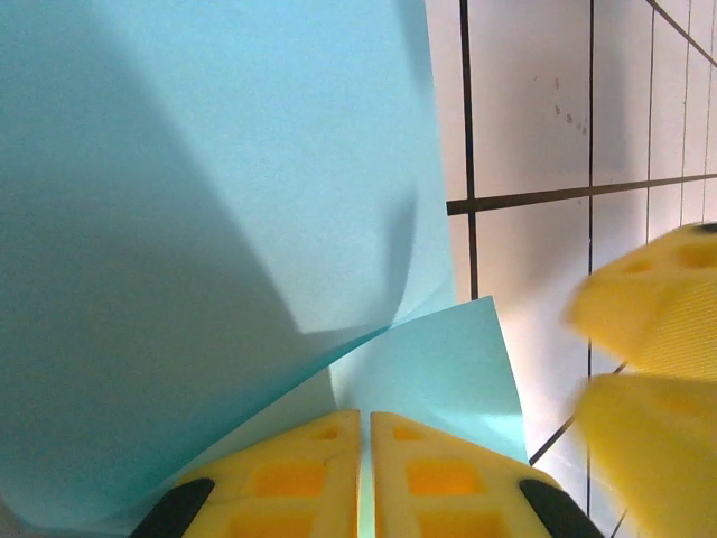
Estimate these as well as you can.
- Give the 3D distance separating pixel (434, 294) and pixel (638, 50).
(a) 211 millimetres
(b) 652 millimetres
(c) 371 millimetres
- (a) 211 millimetres
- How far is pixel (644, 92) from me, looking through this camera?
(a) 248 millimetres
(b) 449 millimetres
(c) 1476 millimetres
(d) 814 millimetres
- (a) 248 millimetres
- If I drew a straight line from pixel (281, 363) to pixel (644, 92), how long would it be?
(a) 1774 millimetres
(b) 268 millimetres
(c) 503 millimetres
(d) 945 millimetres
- (b) 268 millimetres
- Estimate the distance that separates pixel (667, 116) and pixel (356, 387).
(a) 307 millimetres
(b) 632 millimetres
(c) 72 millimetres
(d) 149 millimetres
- (a) 307 millimetres
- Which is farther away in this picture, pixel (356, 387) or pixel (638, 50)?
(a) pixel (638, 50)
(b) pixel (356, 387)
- (a) pixel (638, 50)
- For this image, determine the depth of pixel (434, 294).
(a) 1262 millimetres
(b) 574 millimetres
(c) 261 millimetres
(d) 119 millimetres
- (d) 119 millimetres
